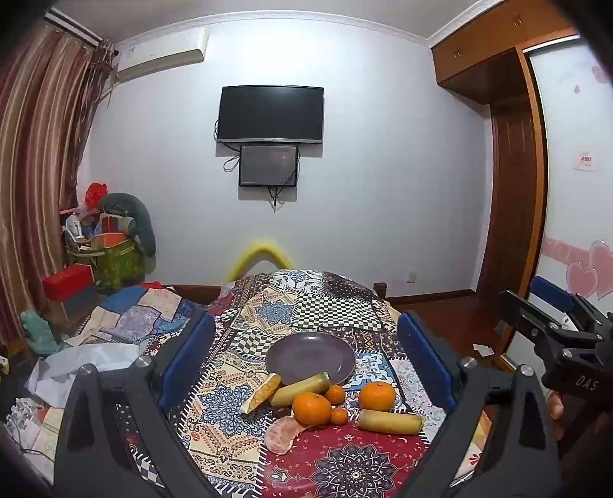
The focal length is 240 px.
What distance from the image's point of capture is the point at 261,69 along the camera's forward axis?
1.373 metres

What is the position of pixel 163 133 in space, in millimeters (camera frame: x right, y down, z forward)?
(-1090, -859, 1397)

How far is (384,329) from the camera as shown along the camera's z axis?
0.642 m

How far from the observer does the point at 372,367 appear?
45.4 centimetres

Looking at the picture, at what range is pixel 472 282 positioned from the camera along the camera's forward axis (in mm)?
2051

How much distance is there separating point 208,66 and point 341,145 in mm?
1240

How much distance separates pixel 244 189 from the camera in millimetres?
1587

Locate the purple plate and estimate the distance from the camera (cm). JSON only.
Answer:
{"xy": [311, 358], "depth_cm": 49.3}

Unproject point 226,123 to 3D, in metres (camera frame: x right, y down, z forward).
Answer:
(-0.556, -0.847, 1.391)

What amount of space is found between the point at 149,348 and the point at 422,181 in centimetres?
199.8

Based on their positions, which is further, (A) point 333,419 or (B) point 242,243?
(B) point 242,243

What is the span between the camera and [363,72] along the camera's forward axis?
1449 mm

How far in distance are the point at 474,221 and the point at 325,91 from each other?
179.8 centimetres

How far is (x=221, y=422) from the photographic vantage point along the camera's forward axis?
0.909ft

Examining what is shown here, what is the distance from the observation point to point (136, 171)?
4.671 feet

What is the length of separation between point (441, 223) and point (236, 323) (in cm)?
188.4

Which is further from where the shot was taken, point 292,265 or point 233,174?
point 292,265

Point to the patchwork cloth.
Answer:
[345, 464]

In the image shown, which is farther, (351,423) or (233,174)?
(233,174)
